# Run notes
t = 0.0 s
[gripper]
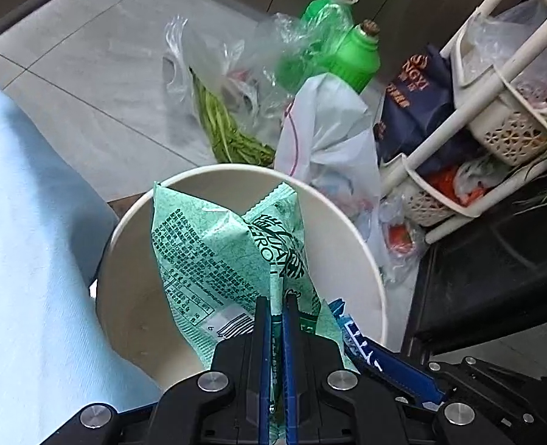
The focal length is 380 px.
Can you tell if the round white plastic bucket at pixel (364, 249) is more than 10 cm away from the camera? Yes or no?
Yes.
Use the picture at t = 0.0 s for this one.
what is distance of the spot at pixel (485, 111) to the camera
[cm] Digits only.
56.8
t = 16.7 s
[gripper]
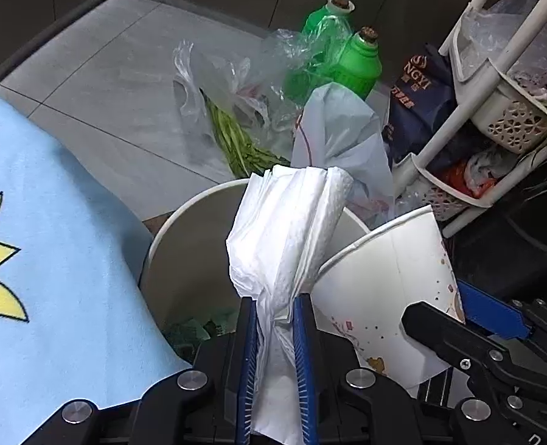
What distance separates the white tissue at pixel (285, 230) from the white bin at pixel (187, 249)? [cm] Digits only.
19.4
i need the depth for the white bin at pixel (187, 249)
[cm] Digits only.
31.1
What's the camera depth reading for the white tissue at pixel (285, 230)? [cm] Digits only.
13.4
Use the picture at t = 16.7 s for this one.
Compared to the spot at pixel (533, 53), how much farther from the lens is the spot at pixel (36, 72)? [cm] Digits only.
32.4
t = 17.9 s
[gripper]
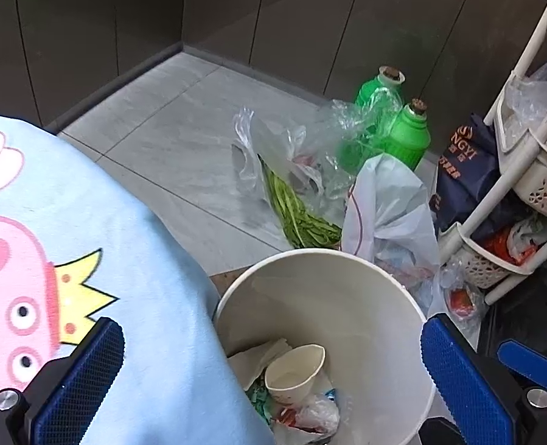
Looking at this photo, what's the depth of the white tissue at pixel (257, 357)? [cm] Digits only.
44.3
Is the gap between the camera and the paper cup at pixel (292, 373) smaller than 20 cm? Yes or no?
No.
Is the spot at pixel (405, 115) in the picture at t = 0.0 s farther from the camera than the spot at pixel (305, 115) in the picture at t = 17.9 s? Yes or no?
No.
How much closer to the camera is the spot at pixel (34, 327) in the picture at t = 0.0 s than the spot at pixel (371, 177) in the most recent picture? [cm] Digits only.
68.1
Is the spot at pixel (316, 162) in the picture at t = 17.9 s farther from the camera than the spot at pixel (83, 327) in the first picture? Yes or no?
Yes.
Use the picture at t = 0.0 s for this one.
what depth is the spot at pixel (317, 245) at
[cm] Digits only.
31.1
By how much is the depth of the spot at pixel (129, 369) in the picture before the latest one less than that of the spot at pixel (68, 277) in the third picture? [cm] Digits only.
5.2
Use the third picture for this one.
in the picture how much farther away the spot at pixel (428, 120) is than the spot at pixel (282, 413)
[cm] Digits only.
68.9
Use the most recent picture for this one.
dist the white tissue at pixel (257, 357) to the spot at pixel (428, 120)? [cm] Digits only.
100.6
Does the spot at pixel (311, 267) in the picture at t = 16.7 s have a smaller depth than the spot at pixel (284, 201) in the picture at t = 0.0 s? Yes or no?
Yes.
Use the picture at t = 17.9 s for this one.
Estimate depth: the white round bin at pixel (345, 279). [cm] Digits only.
36.0
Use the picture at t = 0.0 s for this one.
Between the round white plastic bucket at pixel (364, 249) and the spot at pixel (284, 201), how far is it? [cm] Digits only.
13.3
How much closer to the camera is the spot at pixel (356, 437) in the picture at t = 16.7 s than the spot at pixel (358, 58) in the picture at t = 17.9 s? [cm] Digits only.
103.3
